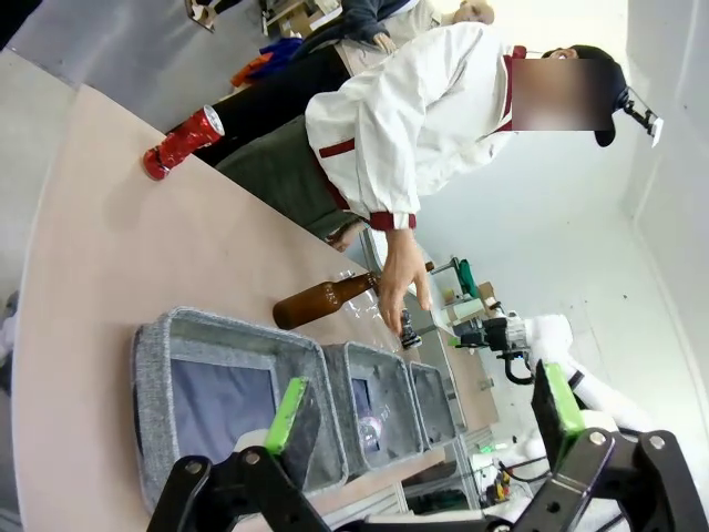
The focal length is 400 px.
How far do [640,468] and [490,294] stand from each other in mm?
2948

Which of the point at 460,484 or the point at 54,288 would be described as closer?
the point at 54,288

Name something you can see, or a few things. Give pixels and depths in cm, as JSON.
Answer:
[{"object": "red can", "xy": [183, 141], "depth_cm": 49.9}]

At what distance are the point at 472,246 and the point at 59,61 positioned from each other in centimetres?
322.8

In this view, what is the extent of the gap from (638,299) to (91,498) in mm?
3648

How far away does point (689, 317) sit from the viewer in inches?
93.00

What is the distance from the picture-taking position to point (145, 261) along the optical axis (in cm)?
46.8

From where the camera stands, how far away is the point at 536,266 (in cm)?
336.8

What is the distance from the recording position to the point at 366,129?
0.735 metres

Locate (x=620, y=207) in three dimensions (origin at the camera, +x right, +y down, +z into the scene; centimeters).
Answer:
(237.1, -57.2, 299.9)

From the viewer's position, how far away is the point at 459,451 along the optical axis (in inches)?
74.63

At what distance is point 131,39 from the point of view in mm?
1775

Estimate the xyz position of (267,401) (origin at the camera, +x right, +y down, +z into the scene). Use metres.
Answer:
(-0.129, 0.192, 0.565)

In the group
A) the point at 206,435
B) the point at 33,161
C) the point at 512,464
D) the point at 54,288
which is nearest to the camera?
the point at 54,288

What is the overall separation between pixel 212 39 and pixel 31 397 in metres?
3.180

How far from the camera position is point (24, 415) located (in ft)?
0.833

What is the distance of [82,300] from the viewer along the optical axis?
0.362 m

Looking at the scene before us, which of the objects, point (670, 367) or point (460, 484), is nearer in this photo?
point (460, 484)
